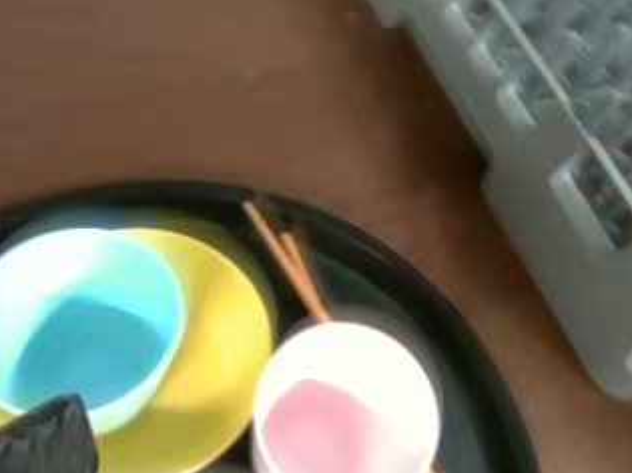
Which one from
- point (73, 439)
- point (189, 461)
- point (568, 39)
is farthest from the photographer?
point (568, 39)

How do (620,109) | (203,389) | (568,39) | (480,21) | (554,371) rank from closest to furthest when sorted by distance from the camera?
(203,389), (554,371), (480,21), (620,109), (568,39)

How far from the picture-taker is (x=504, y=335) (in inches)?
15.85

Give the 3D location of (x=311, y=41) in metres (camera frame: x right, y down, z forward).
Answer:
(-0.002, -0.147, 0.490)

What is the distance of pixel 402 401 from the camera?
28.8 centimetres

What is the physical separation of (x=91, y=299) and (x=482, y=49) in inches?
11.21

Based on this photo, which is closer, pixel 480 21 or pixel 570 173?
pixel 570 173

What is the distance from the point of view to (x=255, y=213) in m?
0.383

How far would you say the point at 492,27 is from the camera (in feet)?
1.373

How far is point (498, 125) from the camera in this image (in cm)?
41.7

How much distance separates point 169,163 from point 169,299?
0.151 meters

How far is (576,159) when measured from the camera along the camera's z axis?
1.221 feet

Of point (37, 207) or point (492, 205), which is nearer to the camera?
point (37, 207)

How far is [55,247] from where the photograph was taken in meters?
0.283

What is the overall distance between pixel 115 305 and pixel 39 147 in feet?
0.445

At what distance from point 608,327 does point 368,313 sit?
0.145 meters

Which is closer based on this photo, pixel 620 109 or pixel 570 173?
pixel 570 173

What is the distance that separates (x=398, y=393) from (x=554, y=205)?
0.567 ft

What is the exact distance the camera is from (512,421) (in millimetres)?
356

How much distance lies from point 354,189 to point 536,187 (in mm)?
119

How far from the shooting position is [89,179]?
397 mm

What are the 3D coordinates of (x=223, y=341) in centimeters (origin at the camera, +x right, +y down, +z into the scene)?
(-4.3, 5.1, 33.2)

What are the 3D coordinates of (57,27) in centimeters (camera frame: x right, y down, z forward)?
(-16.6, -13.7, 44.6)
